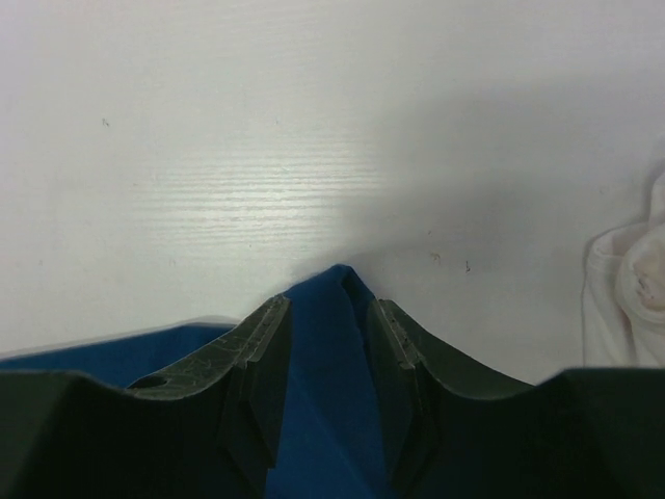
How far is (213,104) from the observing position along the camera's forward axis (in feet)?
0.658

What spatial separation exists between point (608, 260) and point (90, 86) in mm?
258

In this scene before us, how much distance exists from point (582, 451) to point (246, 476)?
0.067 m

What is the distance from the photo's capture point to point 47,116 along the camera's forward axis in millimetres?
210

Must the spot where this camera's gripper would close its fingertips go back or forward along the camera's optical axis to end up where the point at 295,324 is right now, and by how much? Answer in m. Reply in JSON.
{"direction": "forward", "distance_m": 0.053}

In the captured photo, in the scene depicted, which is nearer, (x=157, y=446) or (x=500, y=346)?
(x=157, y=446)

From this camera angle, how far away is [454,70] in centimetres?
18.7

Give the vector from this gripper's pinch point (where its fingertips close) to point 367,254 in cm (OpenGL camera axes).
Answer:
(1.8, 1.9, -5.7)

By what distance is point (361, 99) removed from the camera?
19.3cm

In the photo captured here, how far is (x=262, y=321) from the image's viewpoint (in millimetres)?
113

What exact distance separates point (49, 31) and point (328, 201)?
0.163m

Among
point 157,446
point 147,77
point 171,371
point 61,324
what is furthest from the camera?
point 61,324

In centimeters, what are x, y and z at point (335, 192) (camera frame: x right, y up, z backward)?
(0.0, 3.0, -20.3)

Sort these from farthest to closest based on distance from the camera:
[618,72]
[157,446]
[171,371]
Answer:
[618,72] > [171,371] > [157,446]

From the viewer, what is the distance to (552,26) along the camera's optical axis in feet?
0.588

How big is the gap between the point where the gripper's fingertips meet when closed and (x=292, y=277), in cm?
6.7

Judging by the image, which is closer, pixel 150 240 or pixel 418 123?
pixel 418 123

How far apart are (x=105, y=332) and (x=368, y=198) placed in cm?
16.3

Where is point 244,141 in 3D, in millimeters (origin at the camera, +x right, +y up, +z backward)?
(-45, 55, -202)

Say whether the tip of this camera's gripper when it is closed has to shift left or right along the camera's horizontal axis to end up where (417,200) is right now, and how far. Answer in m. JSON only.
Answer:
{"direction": "right", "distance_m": 0.042}

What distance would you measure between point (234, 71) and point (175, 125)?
4.0 centimetres

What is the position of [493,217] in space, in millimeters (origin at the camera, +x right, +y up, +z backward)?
(74, 17, -197)

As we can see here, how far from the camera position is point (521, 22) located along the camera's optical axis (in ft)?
0.591

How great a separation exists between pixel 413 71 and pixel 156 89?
4.91 inches

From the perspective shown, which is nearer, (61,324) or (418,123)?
(418,123)

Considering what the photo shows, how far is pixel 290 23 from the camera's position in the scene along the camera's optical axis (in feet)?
0.624

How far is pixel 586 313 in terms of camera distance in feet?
0.646
